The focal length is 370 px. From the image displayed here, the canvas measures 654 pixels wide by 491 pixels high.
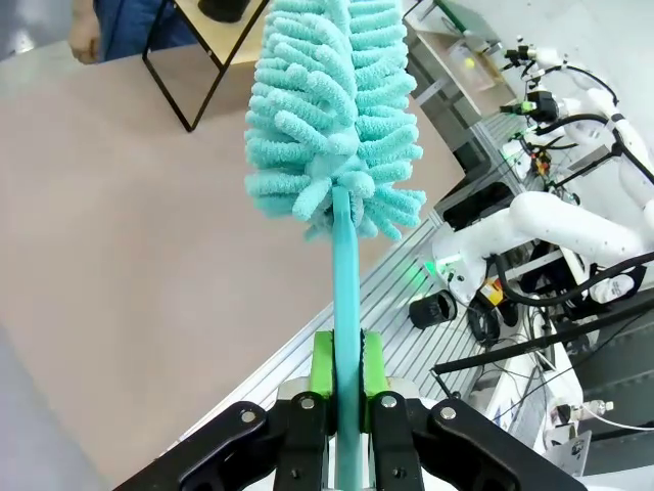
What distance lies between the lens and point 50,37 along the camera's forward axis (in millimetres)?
1235

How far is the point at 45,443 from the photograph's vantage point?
309mm

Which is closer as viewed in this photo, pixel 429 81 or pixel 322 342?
pixel 322 342

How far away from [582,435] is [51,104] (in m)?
1.418

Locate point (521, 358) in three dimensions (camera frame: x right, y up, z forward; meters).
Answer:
(0.606, -0.335, 1.016)

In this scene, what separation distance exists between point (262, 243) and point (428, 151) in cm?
65.9

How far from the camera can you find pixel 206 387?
1.524 feet

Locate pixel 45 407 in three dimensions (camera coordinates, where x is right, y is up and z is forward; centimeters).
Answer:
(-34.3, -19.0, 32.8)

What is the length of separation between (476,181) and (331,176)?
2138 mm

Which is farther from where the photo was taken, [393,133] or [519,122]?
[519,122]

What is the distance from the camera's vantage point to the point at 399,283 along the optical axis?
3.181 feet

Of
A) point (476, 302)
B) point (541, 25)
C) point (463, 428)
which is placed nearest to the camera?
point (463, 428)

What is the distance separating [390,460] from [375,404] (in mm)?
25

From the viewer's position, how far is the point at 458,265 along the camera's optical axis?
1.036 meters

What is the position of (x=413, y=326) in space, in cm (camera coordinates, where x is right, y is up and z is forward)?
(22.5, -19.9, 94.3)

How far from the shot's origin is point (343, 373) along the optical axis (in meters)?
0.127

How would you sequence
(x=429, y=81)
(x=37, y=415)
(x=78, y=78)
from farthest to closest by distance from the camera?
(x=429, y=81) > (x=78, y=78) > (x=37, y=415)

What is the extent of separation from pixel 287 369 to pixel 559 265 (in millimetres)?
2147

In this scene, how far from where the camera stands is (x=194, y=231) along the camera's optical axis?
540mm

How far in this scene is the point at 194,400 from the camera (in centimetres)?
44.7

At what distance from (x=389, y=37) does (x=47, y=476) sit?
54.2 cm

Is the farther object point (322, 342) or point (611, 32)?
point (611, 32)

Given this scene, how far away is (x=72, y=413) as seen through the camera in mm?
346
